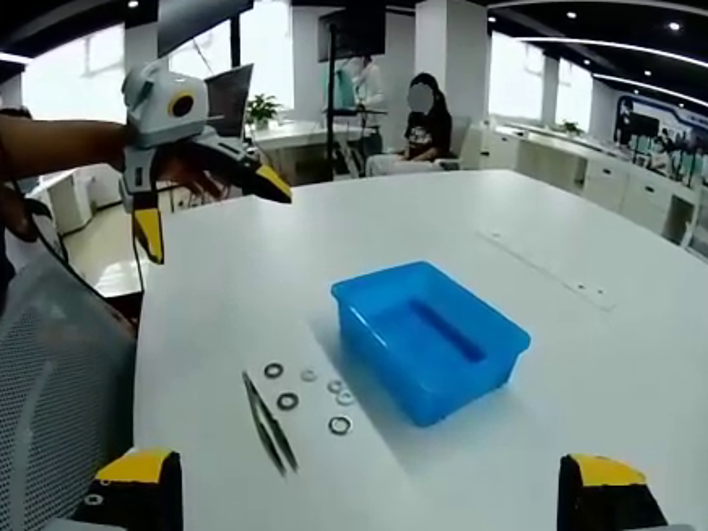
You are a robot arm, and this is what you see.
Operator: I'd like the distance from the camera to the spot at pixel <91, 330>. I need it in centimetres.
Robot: 29.1 centimetres.
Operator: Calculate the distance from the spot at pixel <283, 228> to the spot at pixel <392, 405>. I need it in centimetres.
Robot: 44.6 centimetres.
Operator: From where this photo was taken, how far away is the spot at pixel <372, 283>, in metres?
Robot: 0.367 metres.
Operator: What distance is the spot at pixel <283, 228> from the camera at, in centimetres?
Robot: 64.2 centimetres.
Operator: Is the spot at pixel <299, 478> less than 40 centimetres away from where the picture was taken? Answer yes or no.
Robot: Yes.
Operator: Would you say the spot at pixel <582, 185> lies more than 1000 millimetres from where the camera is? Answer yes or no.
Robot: Yes.
